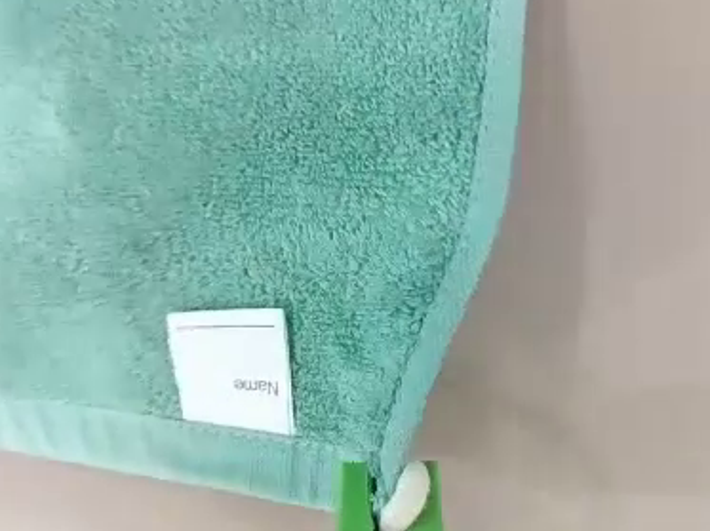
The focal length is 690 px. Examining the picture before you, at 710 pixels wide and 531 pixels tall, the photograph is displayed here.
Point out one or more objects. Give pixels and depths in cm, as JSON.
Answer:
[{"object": "white tag", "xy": [235, 372], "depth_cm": 17.6}]

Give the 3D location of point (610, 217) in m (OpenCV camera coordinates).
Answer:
(0.064, -0.013, 0.167)

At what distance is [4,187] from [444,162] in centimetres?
11.8

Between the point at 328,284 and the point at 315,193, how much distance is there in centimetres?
2.2

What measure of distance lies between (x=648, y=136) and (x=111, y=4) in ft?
0.451

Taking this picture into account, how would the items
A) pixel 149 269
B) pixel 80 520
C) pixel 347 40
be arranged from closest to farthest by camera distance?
1. pixel 347 40
2. pixel 149 269
3. pixel 80 520

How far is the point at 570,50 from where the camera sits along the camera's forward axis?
0.519 ft

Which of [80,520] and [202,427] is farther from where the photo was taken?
[80,520]

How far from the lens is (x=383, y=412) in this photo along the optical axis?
173mm

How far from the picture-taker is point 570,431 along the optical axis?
0.180 metres

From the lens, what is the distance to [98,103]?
0.165m

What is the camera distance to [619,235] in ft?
0.548

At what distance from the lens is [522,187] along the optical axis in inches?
6.57

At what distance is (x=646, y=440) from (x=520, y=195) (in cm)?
7.9

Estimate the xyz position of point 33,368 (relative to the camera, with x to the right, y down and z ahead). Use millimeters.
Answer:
(-94, 29, 186)

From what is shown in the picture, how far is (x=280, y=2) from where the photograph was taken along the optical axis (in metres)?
0.153

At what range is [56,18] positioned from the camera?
0.524ft

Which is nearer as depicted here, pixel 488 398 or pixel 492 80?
pixel 492 80
